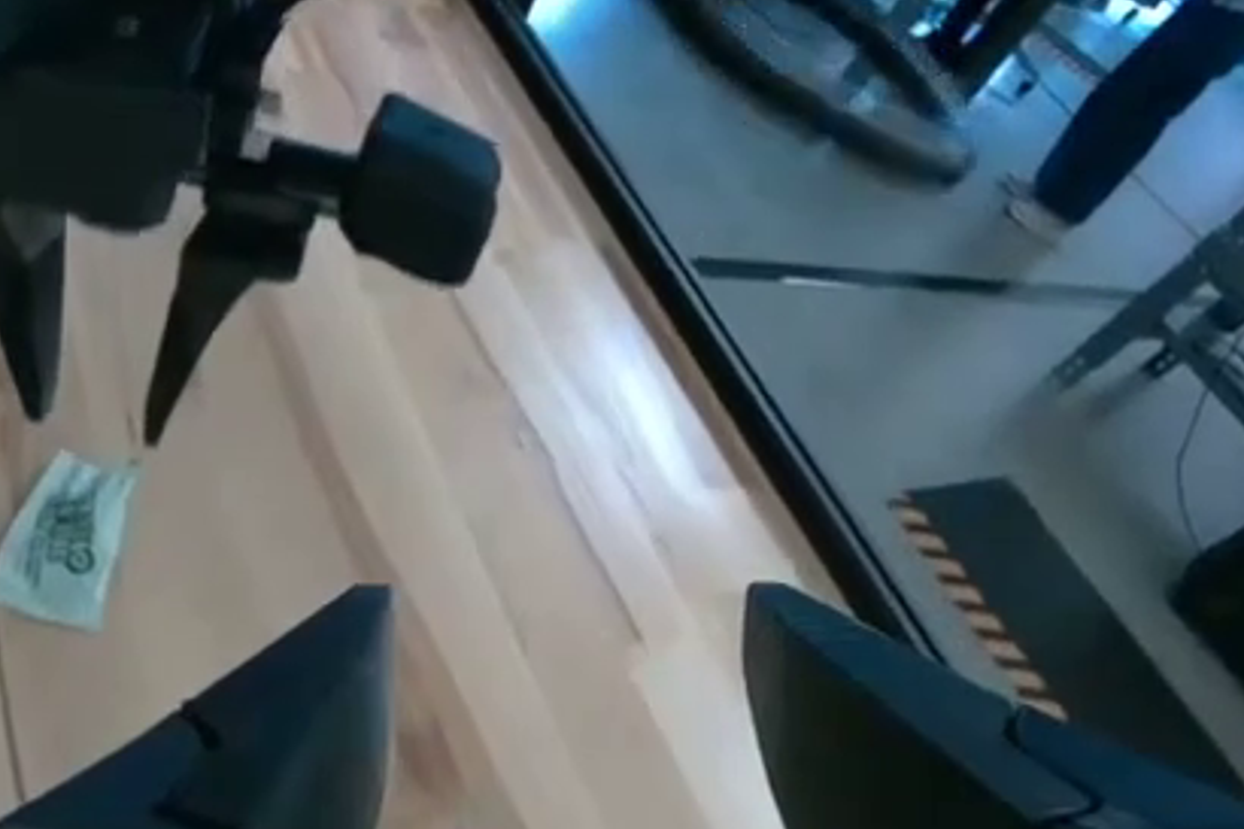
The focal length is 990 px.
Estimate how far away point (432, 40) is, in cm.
64.0
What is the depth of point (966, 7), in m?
3.512
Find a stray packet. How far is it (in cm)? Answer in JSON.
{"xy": [56, 563], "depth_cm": 30.7}
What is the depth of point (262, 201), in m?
0.252
